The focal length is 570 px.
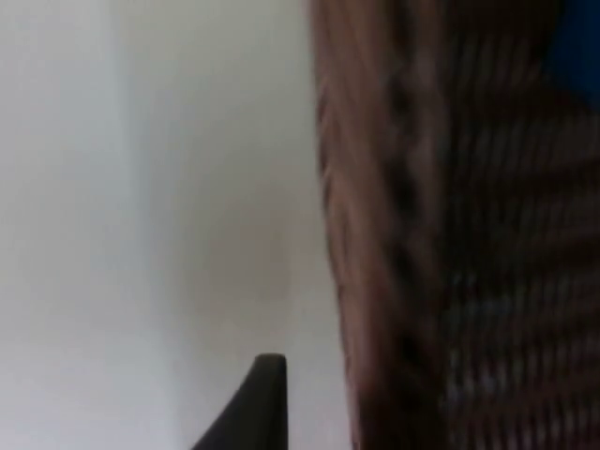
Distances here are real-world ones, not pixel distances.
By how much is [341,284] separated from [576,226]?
8.2 cm

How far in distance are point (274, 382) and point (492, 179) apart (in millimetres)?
93

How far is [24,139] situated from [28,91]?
0.036ft

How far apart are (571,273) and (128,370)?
0.140 metres

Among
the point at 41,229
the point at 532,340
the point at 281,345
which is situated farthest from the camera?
the point at 532,340

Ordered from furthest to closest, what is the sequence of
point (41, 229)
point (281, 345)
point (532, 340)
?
1. point (532, 340)
2. point (281, 345)
3. point (41, 229)

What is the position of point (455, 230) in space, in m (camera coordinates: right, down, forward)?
(0.046, -0.002, 0.175)

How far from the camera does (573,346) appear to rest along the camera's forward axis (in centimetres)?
19.4

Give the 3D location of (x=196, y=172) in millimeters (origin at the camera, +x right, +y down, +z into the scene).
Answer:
(-28, -16, 148)

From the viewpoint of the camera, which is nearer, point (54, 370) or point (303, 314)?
point (54, 370)

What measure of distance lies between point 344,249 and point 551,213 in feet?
0.236

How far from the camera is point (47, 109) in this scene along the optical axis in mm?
134

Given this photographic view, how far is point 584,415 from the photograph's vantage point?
19.5 cm

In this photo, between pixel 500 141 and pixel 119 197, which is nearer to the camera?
pixel 119 197

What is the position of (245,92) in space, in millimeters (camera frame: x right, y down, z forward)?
(-15, -37, 150)

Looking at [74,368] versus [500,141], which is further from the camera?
[500,141]

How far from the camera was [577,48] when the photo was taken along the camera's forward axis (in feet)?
0.504

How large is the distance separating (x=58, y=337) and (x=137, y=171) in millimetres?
45

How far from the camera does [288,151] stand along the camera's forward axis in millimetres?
157

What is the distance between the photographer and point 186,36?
0.468ft

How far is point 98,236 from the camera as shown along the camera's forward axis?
0.466ft

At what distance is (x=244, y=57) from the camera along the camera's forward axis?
0.488 ft

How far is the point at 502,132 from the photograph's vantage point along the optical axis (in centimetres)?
17.4
